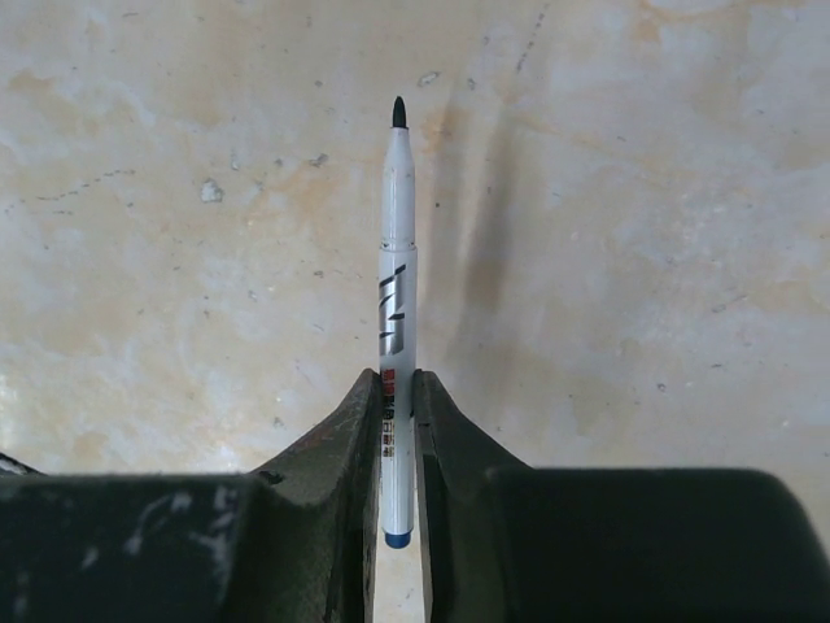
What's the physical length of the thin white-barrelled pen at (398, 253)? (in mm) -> Around 131 millimetres, longest side.
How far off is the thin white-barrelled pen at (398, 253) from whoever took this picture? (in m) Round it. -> Estimated at 0.13 metres.
